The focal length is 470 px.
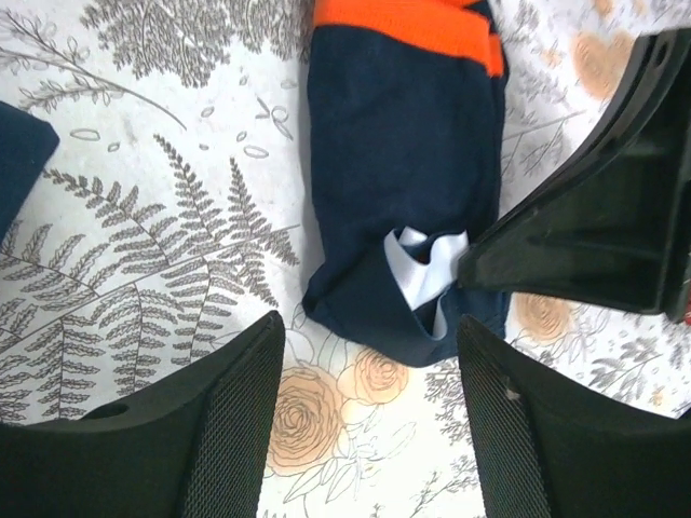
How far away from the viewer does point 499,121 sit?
0.22 metres

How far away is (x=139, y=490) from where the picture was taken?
0.06 m

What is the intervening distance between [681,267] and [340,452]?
0.15 m

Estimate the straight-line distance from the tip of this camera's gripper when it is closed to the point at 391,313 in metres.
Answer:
0.02

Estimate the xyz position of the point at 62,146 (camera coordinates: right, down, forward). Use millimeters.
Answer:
(-97, -39, 166)

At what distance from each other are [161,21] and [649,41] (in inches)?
7.28

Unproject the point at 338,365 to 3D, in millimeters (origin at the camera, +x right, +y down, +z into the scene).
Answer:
(-3, 44, 194)

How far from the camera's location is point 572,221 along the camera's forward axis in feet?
0.59

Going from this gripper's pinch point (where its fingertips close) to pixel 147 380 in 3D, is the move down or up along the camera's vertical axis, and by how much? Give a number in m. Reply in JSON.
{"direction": "down", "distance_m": 0.022}

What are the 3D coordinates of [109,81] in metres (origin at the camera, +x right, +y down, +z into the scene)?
(-0.085, -0.065, 0.175)

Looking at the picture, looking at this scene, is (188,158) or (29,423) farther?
(188,158)

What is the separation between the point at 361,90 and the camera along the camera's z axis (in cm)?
19.4

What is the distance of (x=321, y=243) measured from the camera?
0.20 metres

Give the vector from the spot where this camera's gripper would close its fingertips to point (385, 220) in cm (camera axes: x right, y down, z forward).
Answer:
(0.8, -3.6, 4.0)

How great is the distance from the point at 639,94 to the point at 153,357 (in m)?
0.19

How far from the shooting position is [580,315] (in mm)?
257

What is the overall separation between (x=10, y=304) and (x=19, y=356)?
0.02 meters

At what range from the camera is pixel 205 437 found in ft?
0.28

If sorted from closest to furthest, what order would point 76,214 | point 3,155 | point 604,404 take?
point 604,404, point 3,155, point 76,214

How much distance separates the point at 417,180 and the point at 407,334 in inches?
2.64

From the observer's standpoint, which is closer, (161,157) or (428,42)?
(161,157)

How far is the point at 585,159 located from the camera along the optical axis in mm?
171

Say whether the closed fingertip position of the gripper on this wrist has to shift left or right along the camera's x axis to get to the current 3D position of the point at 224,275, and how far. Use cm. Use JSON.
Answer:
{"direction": "left", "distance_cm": 5.5}

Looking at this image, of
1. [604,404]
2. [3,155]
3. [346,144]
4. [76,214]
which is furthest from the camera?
[346,144]

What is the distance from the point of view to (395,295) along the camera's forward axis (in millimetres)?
166

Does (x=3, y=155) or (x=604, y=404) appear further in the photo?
(x=3, y=155)

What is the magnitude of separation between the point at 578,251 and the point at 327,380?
0.378 feet
